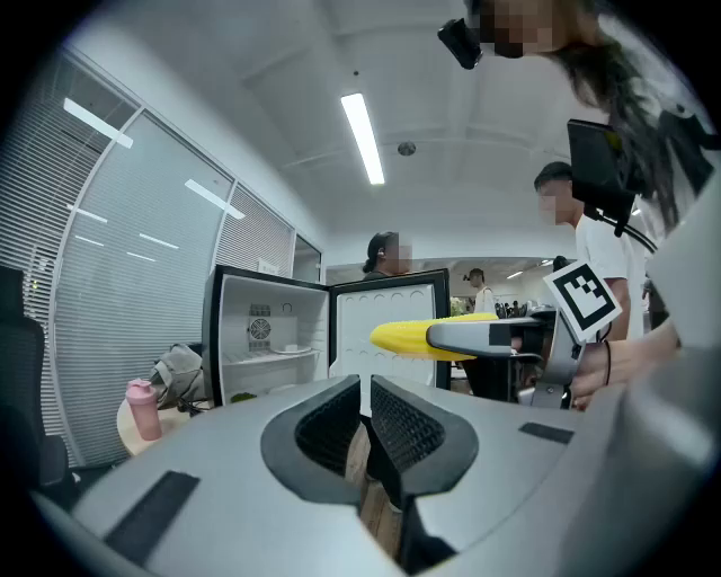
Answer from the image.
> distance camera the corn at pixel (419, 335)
Around 0.18 m.
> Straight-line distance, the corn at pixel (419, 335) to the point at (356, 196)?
Straight line: 3.51 m.
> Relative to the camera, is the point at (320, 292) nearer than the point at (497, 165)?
yep
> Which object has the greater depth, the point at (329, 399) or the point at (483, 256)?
That's the point at (483, 256).
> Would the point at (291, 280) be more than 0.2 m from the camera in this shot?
yep
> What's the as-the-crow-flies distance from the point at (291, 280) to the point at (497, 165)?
Approximately 3.53 m.
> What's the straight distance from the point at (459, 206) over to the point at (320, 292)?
~3.15 m
